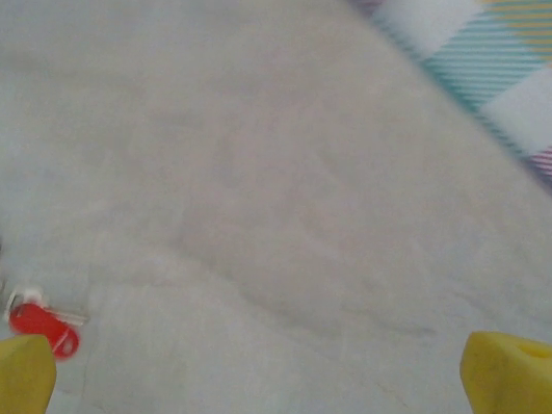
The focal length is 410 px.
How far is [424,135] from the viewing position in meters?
0.45

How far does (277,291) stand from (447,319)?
170 millimetres

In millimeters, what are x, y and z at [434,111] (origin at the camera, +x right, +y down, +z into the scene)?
(178, -108, 471)

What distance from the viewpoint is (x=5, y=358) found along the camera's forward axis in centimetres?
7.6

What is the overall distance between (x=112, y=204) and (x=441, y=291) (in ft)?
1.01

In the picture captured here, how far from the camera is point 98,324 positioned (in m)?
0.28

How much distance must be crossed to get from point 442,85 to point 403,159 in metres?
0.13

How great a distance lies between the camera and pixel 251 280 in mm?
331

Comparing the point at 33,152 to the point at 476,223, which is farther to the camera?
the point at 476,223

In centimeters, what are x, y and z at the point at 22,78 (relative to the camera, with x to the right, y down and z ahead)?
(-20.3, -10.3, 31.2)

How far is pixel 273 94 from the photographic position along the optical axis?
396 mm

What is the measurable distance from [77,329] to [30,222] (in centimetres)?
8.4

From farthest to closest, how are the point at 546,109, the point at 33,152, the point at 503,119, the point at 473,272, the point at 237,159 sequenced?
the point at 503,119, the point at 546,109, the point at 473,272, the point at 237,159, the point at 33,152

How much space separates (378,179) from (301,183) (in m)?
0.09

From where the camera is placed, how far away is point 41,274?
0.28 metres

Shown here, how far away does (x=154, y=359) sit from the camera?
286mm

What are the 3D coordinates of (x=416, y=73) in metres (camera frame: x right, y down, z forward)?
(0.163, -0.155, 0.481)

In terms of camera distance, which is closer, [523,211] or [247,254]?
[247,254]

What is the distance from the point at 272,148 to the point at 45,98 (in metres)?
0.20

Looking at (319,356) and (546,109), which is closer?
(319,356)

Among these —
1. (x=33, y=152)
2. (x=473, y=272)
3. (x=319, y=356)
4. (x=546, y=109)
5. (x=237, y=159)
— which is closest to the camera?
(x=33, y=152)

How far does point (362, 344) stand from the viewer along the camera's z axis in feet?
1.15

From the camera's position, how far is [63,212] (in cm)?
29.3
